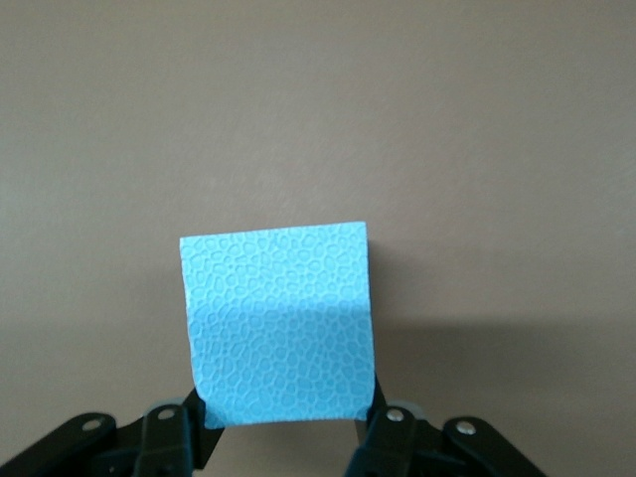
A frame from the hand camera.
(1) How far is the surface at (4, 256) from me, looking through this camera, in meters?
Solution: 0.219 m
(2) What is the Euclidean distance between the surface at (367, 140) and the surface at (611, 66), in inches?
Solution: 4.9 in
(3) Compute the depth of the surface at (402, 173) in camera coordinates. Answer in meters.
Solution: 0.198 m
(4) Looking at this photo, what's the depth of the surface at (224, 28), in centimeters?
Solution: 21.3 cm
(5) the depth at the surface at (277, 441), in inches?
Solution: 7.8 in
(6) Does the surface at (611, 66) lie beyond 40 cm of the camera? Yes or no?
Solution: No
